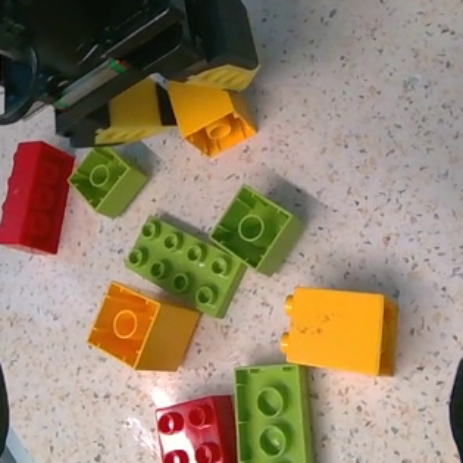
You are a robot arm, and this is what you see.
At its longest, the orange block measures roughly 4.6 cm.
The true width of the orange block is 3.1 cm.
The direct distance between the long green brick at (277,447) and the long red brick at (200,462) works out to 3.4 cm.
